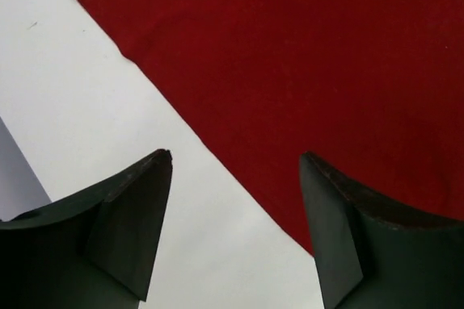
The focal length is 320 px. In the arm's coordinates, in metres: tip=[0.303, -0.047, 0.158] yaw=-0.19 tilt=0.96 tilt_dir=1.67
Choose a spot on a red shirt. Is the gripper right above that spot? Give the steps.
Red shirt: at (325, 35)
Going straight down, the gripper lands at: (299, 139)
Gap right in the image ≈ 0.022 m
Gap up in the image ≈ 0.090 m
Image right, in the arm's axes = (cos(yaw), sin(yaw)) = (cos(-0.19), sin(-0.19)) = (0.982, -0.189)
Image up, in the arm's axes = (-sin(yaw), cos(yaw)) = (0.189, 0.982)
Move = gap right × image right + gap up × image up = 0.022 × (0.982, -0.189) + 0.090 × (0.189, 0.982) = (0.039, 0.084) m
Goal = tip + move = (0.303, -0.047) + (0.039, 0.084) = (0.342, 0.037) m
Distance to move = √(0.039² + 0.084²) = 0.093 m
Lined up (within 0.02 m)? 0.093 ≥ 0.02, so no
